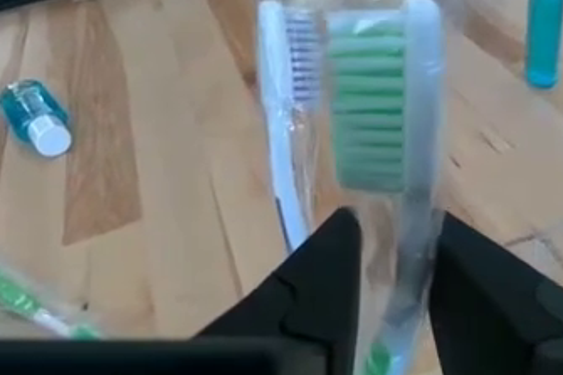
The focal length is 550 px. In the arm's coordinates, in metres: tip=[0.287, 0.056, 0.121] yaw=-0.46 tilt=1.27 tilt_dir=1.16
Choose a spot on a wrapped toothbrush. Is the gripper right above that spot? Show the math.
Wrapped toothbrush: at (380, 120)
Where the gripper would land: (392, 229)
Offset right in the image ≈ 0.001 m
Offset up in the image ≈ -0.004 m
Image right, in the arm's axes = (cos(yaw), sin(yaw)) = (cos(-0.46), sin(-0.46)) = (0.896, -0.444)
Image up, in the arm's axes = (-sin(yaw), cos(yaw)) = (0.444, 0.896)
Move = offset right × image right + offset up × image up = 0.001 × (0.896, -0.444) + (-0.004) × (0.444, 0.896) = (-0.001, -0.004) m
New position = tip + move = (0.287, 0.056) + (-0.001, -0.004) = (0.286, 0.052) m
Distance to move = √((-0.001)² + (-0.004)²) = 0.004 m
Lined up (within 0.02 m)? 0.004 < 0.02, so yes
